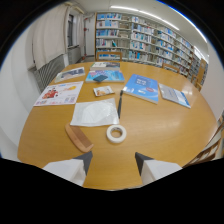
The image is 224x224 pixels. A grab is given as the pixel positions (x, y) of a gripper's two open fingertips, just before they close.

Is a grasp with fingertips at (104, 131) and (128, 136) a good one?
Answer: Yes

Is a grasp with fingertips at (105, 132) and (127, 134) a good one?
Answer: Yes

